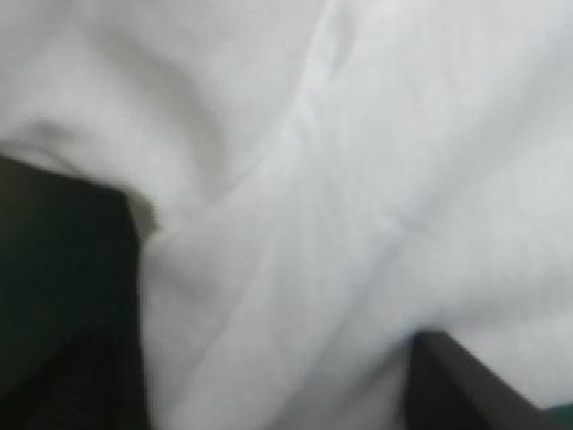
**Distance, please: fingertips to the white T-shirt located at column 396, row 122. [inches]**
2.0 inches

